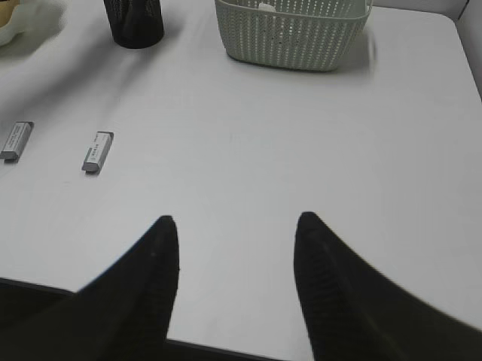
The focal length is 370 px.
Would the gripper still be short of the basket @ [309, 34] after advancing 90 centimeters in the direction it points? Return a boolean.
false
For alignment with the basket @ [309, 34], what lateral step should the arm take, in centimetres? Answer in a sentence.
I'd say 9.5 centimeters right.
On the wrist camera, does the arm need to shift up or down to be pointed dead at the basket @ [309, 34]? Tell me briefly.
Direction: up.
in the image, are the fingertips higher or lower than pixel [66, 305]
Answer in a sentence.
In the image, the fingertips appear higher than pixel [66, 305].
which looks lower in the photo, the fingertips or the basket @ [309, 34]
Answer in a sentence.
In the photo, the fingertips appear lower than the basket @ [309, 34].
